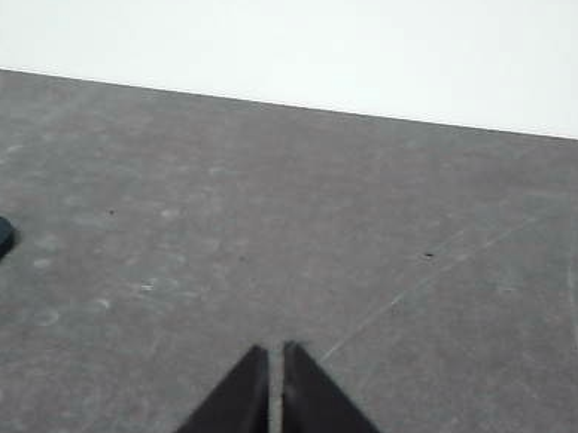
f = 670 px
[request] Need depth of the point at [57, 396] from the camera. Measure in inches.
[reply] 12.4 inches
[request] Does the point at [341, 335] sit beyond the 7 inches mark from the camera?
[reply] yes
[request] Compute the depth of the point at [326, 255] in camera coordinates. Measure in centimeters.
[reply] 45.6 centimeters
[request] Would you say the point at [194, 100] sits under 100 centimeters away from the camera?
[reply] yes
